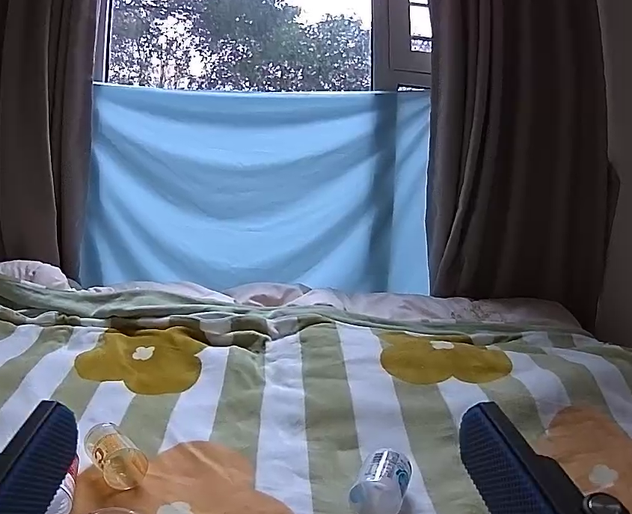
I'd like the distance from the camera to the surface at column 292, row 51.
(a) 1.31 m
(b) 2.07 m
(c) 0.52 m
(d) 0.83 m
(a)
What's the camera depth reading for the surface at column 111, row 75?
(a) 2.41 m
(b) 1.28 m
(b)
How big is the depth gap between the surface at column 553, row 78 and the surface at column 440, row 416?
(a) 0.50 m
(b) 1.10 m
(a)
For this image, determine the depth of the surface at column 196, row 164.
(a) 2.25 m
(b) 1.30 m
(b)
